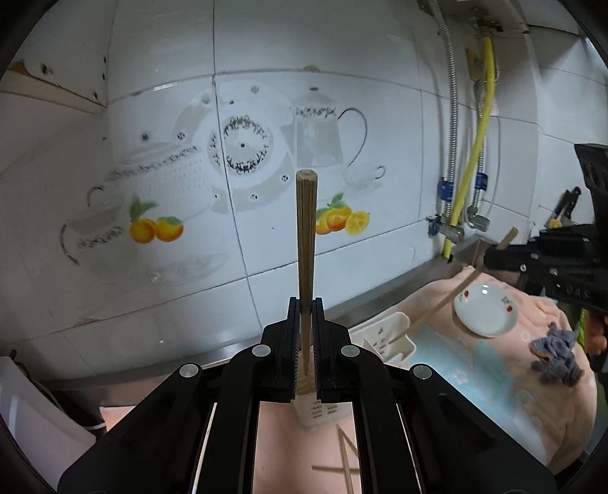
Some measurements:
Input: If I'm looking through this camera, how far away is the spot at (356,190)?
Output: 323 mm.
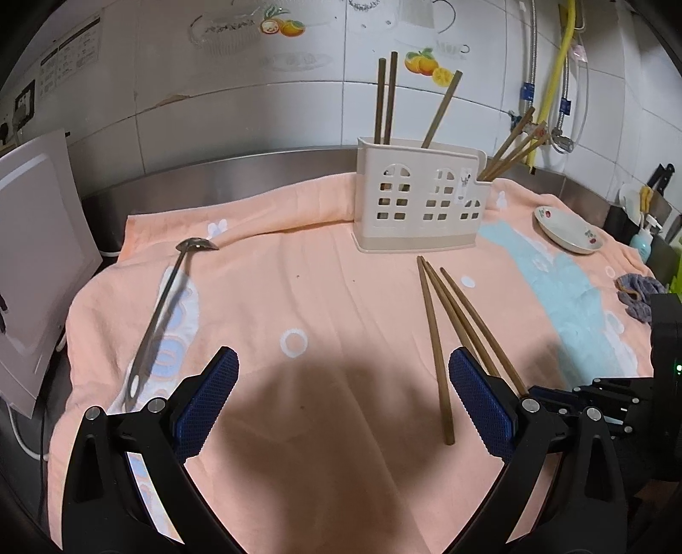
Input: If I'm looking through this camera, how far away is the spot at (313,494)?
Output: 125 mm.
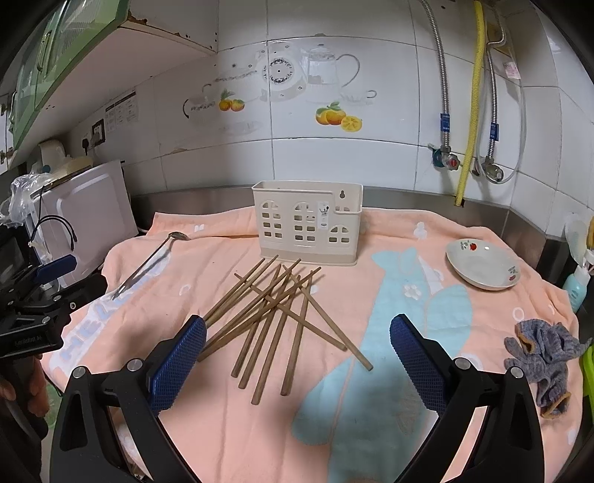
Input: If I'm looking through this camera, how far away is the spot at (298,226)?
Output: 402 mm.
